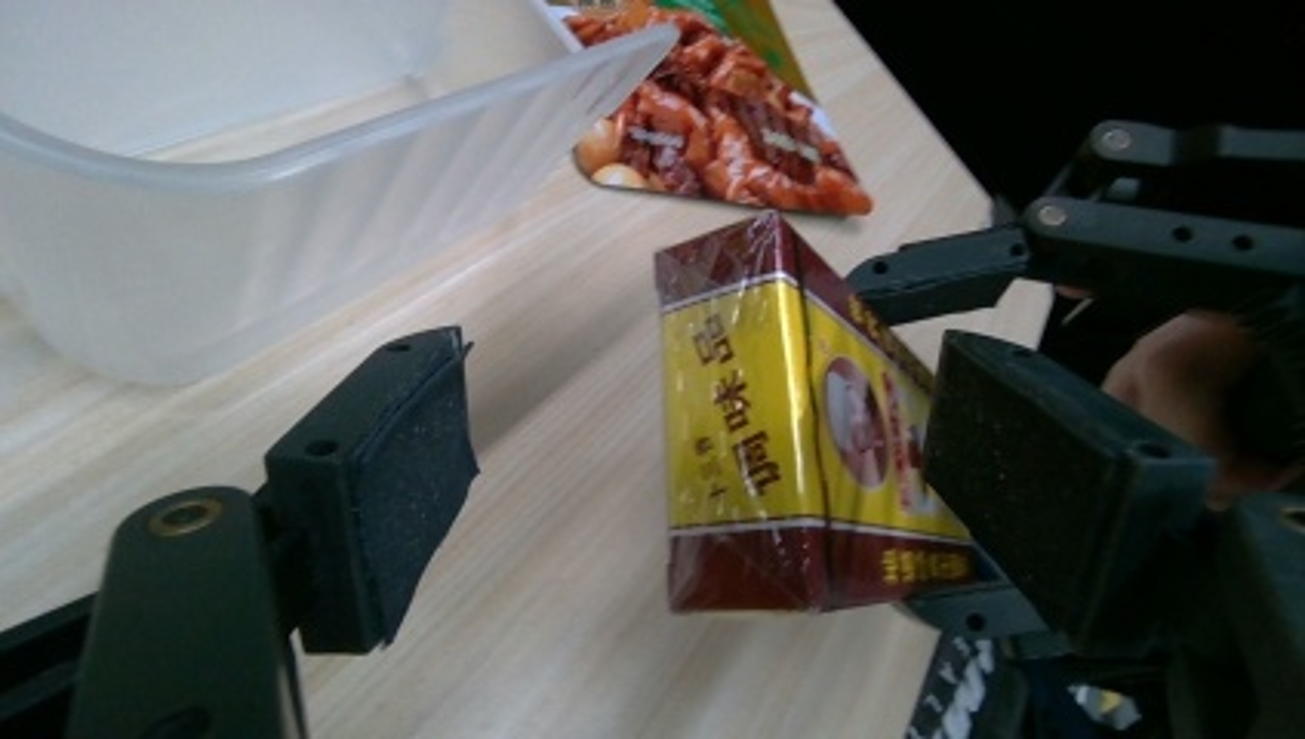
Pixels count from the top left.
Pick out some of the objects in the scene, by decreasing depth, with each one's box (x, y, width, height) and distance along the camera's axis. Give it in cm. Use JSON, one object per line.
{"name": "snack food packet", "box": [551, 0, 323, 216], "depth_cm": 29.2}
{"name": "snack food packet", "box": [656, 209, 320, 404], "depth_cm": 9.6}
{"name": "clear plastic container", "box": [0, 0, 674, 385], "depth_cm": 7.5}

